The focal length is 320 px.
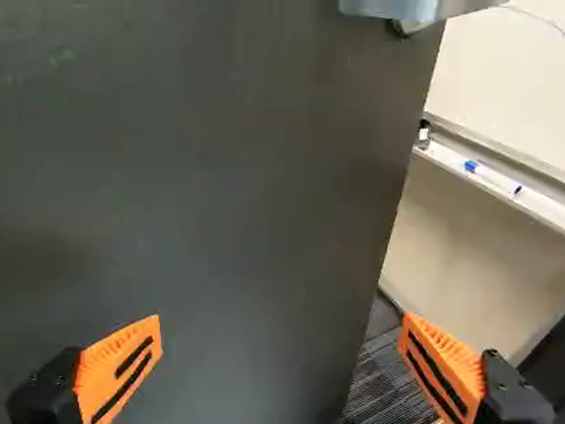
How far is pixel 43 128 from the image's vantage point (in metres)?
0.148

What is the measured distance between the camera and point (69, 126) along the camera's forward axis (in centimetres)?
15.5

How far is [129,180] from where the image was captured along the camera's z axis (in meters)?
0.184

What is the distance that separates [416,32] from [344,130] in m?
0.108

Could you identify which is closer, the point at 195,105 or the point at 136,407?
the point at 195,105

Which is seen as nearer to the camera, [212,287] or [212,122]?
[212,122]

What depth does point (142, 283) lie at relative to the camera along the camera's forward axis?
8.54 inches

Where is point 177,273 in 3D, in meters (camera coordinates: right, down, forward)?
(-0.080, 0.046, 0.235)

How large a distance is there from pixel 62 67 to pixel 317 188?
0.218 metres

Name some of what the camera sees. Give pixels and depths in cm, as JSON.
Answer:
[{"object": "marker", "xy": [489, 173], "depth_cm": 64.6}, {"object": "pale tray", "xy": [552, 211], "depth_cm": 55.2}]

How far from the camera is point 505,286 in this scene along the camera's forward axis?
813 millimetres

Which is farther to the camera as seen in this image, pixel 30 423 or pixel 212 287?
pixel 212 287

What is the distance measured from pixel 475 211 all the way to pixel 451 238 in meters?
0.120

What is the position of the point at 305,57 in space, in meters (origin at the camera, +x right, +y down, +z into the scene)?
(0.016, -0.109, 0.239)

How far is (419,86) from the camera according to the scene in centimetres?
36.3

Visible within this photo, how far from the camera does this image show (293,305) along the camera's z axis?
379 mm

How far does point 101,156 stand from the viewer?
0.555 ft

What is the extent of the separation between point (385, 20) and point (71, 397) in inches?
12.83
